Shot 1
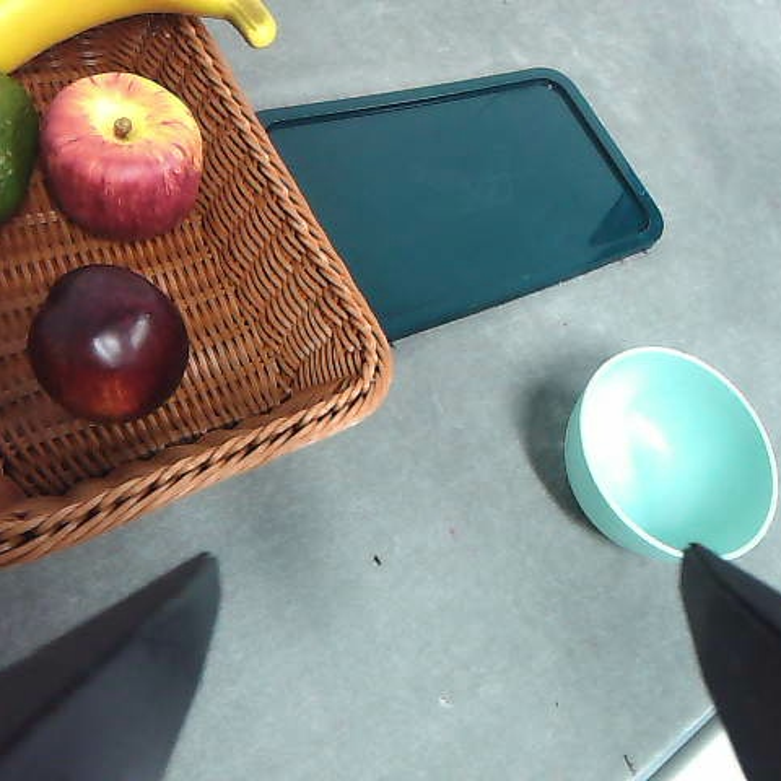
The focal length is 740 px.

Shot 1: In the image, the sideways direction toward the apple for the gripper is left.
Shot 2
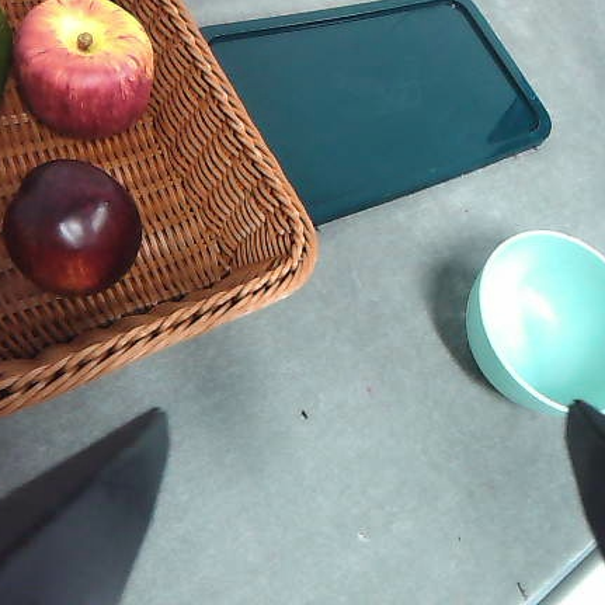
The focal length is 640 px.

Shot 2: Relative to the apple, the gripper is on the right.
